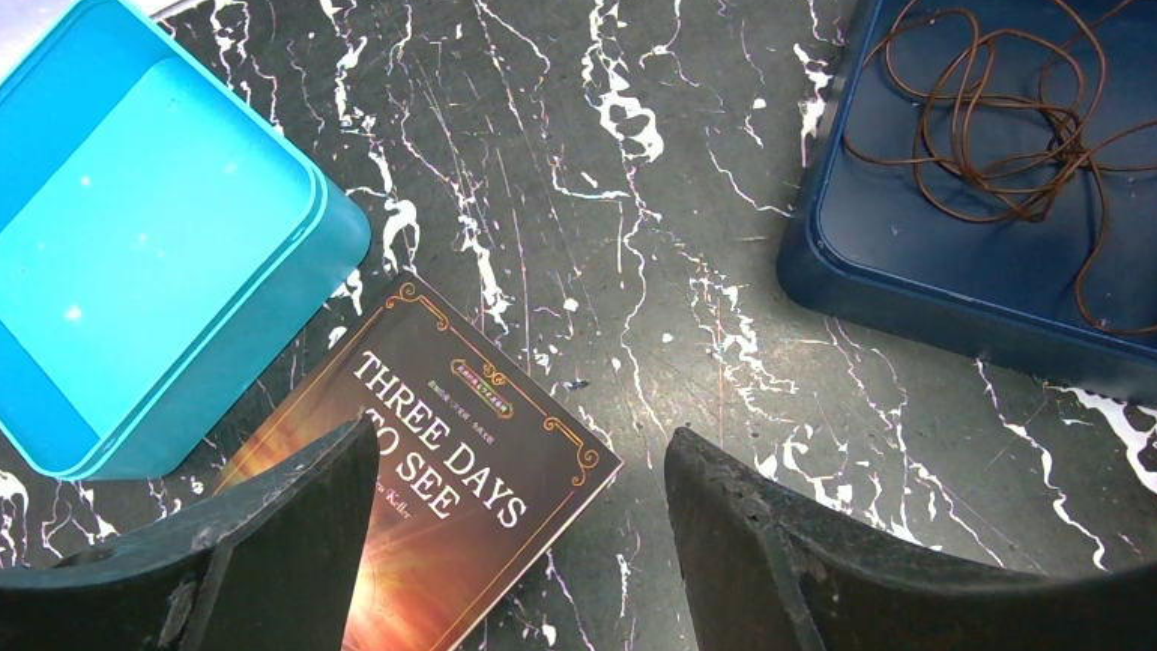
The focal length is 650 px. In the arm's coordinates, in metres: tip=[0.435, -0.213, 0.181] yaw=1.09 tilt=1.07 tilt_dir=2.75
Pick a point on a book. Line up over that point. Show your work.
Book: at (496, 466)
Spot straight below the gripper: (567, 459)
Gap right in the image ≈ -0.033 m
Gap up in the image ≈ -0.004 m
Image right, in the arm's axes = (cos(yaw), sin(yaw)) = (cos(1.09), sin(1.09)) = (0.462, 0.887)
Image up, in the arm's axes = (-sin(yaw), cos(yaw)) = (-0.887, 0.462)
Move = gap right * image right + gap up * image up = -0.033 * (0.462, 0.887) + (-0.004) * (-0.887, 0.462) = (-0.012, -0.031) m
Target = tip + move = (0.435, -0.213) + (-0.012, -0.031) = (0.423, -0.244) m
Length of the move = sqrt((-0.012)^2 + (-0.031)^2) = 0.033 m
Lined up already (within 0.02 m)? 0.033 >= 0.02, so no
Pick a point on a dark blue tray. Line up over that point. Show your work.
Dark blue tray: at (876, 284)
Spot straight below the gripper: (567, 459)
Gap right in the image ≈ 0.122 m
Gap up in the image ≈ 0.065 m
Image right, in the arm's axes = (cos(yaw), sin(yaw)) = (cos(1.09), sin(1.09)) = (0.462, 0.887)
Image up, in the arm's axes = (-sin(yaw), cos(yaw)) = (-0.887, 0.462)
Move = gap right * image right + gap up * image up = 0.122 * (0.462, 0.887) + 0.065 * (-0.887, 0.462) = (-0.001, 0.138) m
Target = tip + move = (0.435, -0.213) + (-0.001, 0.138) = (0.434, -0.075) m
Length of the move = sqrt((-0.001)^2 + 0.138^2) = 0.138 m
Lined up already (within 0.02 m)? 0.138 >= 0.02, so no
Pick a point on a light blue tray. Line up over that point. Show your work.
Light blue tray: at (132, 239)
Spot straight below the gripper: (567, 459)
Gap right in the image ≈ -0.244 m
Gap up in the image ≈ 0.121 m
Image right, in the arm's axes = (cos(yaw), sin(yaw)) = (cos(1.09), sin(1.09)) = (0.462, 0.887)
Image up, in the arm's axes = (-sin(yaw), cos(yaw)) = (-0.887, 0.462)
Move = gap right * image right + gap up * image up = -0.244 * (0.462, 0.887) + 0.121 * (-0.887, 0.462) = (-0.220, -0.161) m
Target = tip + move = (0.435, -0.213) + (-0.220, -0.161) = (0.215, -0.374) m
Length of the move = sqrt((-0.220)^2 + (-0.161)^2) = 0.273 m
Lined up already (within 0.02 m)? 0.273 >= 0.02, so no
